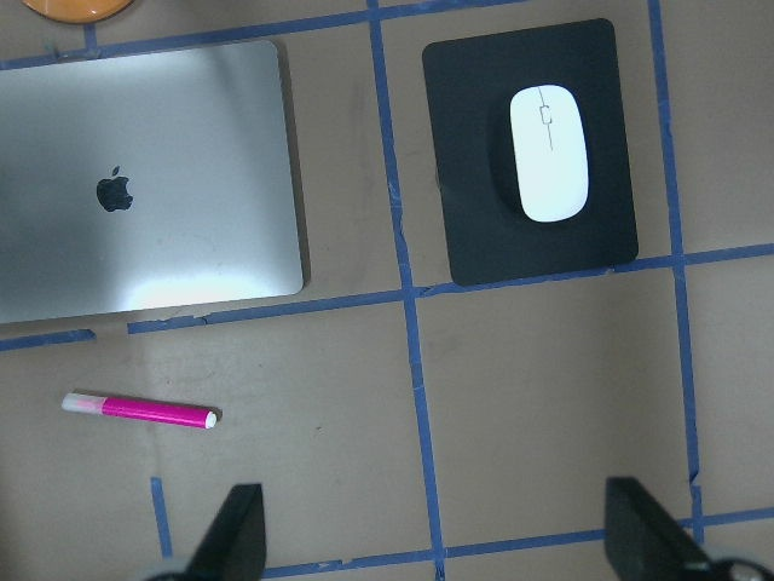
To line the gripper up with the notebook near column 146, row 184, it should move 22cm to the left and 11cm up.
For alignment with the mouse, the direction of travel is right.
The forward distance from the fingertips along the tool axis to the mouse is 32cm.
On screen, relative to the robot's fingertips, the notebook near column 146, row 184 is higher.
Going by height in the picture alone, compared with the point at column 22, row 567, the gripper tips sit higher.
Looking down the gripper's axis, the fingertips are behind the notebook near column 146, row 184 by 34cm.
